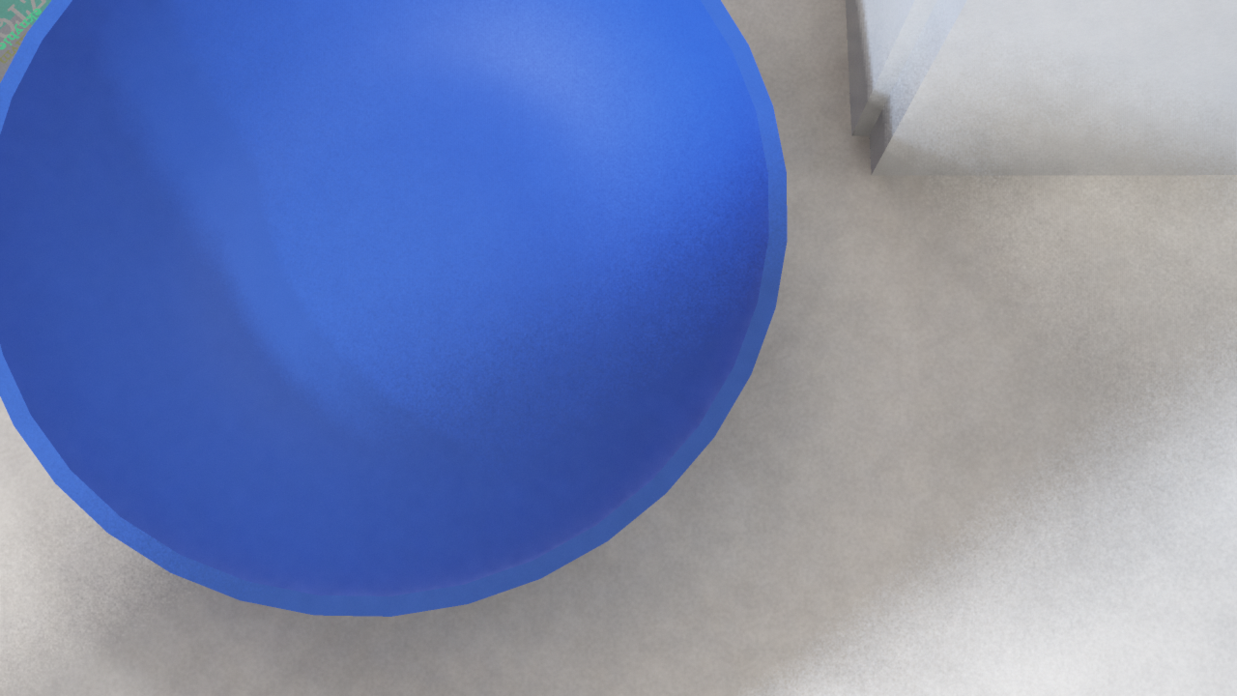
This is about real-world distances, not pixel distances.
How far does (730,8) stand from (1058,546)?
122 millimetres

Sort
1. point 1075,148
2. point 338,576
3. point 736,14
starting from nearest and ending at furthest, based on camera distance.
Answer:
point 338,576 < point 1075,148 < point 736,14

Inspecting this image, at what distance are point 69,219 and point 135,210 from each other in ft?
0.04

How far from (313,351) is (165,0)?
6.8cm

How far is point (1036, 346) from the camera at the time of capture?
24.8 cm

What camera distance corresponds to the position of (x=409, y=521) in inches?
8.90

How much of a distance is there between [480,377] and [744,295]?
5.4 cm

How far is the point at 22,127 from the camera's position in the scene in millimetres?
219

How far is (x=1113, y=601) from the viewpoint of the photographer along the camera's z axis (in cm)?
23.7

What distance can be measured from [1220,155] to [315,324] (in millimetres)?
173

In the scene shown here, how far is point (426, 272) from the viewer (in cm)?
24.6

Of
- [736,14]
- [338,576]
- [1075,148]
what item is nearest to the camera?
[338,576]

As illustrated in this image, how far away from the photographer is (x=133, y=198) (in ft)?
0.78

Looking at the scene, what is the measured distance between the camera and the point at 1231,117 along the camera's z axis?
8.96 inches

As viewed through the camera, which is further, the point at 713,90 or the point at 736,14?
the point at 736,14

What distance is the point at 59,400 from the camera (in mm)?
214

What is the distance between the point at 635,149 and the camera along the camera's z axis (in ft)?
0.80

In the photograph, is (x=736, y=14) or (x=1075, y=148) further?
(x=736, y=14)

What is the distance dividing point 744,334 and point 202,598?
110 millimetres

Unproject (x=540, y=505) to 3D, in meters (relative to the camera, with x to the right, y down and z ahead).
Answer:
(-0.013, 0.027, 0.223)

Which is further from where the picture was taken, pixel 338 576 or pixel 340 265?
pixel 340 265

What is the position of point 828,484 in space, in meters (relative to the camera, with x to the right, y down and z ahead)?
(0.039, 0.025, 0.241)

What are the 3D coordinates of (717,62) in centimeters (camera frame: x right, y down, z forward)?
(1.7, -4.9, 22.4)
